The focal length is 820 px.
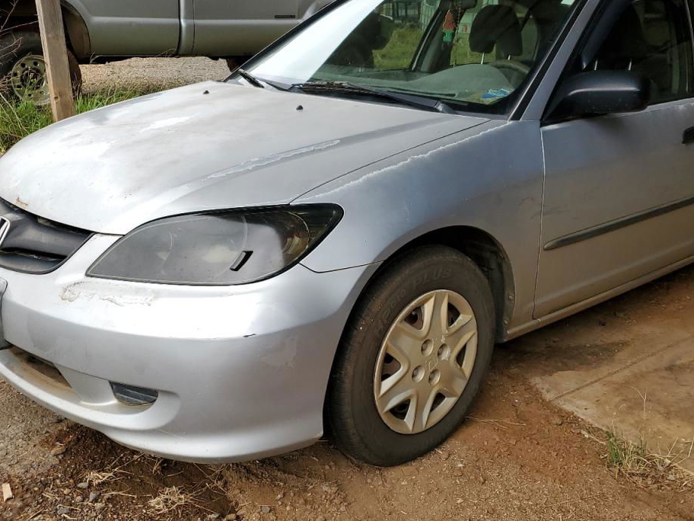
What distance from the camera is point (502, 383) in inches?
128

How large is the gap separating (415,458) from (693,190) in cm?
185

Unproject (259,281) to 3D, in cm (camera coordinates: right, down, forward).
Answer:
(-23, 5, 215)

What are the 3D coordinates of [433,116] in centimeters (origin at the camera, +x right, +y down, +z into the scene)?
(31, -51, 288)

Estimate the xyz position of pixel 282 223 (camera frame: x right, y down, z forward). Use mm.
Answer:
(-174, -101, 2252)

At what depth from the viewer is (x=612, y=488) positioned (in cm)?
257

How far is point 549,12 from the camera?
3173mm

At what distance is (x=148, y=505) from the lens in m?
2.48

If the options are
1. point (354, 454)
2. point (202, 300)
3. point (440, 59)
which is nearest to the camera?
point (202, 300)

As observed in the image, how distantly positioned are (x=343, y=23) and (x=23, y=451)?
7.14 ft

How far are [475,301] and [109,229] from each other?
1.18 m

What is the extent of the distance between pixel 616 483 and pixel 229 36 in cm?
720

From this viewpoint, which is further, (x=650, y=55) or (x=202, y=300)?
(x=650, y=55)

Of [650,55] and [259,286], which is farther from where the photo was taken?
[650,55]

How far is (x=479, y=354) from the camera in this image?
2.82m

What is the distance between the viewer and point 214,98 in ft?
11.0

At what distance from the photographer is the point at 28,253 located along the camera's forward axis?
2467mm

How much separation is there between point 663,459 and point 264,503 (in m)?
1.31

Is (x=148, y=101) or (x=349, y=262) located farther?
(x=148, y=101)

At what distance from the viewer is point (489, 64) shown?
10.3ft

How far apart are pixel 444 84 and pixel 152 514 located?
1.84m

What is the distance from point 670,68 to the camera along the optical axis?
3.47 m

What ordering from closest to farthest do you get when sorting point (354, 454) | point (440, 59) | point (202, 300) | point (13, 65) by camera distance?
point (202, 300) → point (354, 454) → point (440, 59) → point (13, 65)
